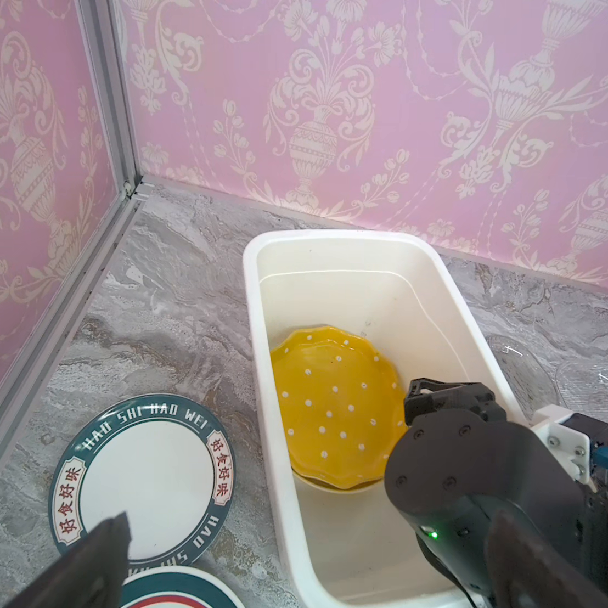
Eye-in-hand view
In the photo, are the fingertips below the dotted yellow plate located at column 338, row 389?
yes
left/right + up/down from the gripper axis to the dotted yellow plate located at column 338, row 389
right: 0.046 m, then down: 0.199 m
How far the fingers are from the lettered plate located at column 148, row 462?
0.375 m
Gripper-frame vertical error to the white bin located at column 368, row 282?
down: 0.080 m
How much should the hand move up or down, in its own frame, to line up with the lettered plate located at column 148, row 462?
down: 0.227 m
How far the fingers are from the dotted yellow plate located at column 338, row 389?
0.389 m
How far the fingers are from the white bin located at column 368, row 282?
0.398 m
